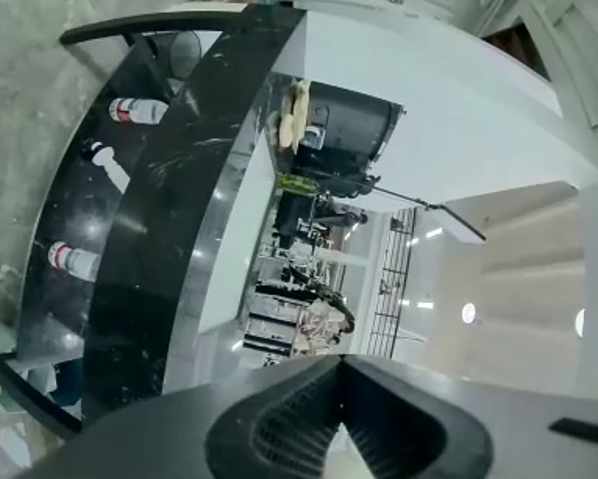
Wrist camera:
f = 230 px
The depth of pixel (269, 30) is 42.2 cm.
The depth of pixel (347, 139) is 163.0 cm.
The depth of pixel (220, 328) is 54.3 cm.
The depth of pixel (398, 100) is 103.2 cm.
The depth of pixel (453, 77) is 80.9 cm.
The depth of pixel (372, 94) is 104.0 cm.
